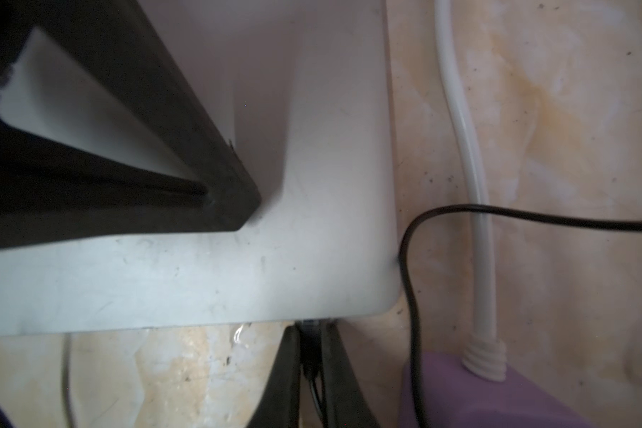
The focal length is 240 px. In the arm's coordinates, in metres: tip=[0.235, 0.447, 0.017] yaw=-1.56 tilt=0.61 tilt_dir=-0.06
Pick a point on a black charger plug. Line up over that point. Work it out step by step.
Black charger plug: pixel (310, 349)
Going straight down, the gripper lands at: (309, 347)
Offset right in the picture ≈ 0.001 m
Offset up in the picture ≈ 0.000 m
Picture right, in the arm's axes = (cos(yaw), sin(yaw)) = (cos(-1.56), sin(-1.56)) = (0.011, -1.000)
Picture up, in the arm's axes = (-sin(yaw), cos(yaw)) = (1.000, 0.011)
Move = offset right × picture right + offset up × picture up = 0.001 × (0.011, -1.000) + 0.000 × (1.000, 0.011) = (0.000, -0.001) m
Goal = tip + move = (0.235, 0.447) + (0.000, -0.001) = (0.235, 0.446) m
Distance to move = √(0.000² + (-0.001)²) = 0.001 m
Lined up before the move (within 0.02 m)? 0.001 < 0.02, so yes
